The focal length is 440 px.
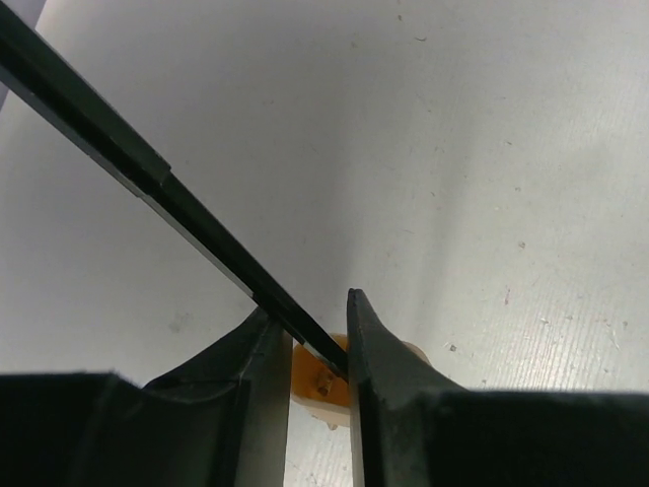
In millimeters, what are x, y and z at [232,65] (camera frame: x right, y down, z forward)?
(-80, -155, 386)

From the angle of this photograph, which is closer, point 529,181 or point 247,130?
point 529,181

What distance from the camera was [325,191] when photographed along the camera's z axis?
1.160ft

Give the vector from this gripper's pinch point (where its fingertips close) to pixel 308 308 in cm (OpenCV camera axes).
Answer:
(-1.1, 3.2, 19.2)

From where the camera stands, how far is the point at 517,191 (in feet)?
1.07

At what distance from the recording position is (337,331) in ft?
1.10

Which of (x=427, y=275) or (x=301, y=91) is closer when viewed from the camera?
(x=427, y=275)

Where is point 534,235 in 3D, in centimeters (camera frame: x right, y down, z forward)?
(15.6, -0.6, 32.0)

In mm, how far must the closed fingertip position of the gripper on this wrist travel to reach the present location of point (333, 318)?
192

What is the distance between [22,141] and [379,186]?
1.104ft

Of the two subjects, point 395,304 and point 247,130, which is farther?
point 247,130

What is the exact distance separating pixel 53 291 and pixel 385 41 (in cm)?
35.7

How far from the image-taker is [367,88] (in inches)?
14.18

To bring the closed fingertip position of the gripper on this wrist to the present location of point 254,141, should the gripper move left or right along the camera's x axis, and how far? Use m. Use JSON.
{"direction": "left", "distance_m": 0.058}

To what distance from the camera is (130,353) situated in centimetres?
36.3

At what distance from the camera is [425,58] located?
1.165 ft

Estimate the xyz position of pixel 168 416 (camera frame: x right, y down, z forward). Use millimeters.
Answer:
(-15, 17, 42)

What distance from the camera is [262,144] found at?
0.37 meters

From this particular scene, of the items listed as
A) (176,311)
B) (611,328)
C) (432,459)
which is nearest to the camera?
(432,459)

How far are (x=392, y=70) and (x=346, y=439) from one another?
11.50 inches

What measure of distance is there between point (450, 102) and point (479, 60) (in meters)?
0.04

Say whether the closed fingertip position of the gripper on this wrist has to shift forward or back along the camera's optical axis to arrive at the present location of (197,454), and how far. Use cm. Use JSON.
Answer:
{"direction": "back", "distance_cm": 9.8}

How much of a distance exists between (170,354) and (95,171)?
0.18 m

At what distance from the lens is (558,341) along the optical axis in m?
0.31

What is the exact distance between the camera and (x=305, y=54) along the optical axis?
1.231ft

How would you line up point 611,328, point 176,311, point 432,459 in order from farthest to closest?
point 176,311
point 611,328
point 432,459

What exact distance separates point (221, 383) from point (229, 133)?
0.33m
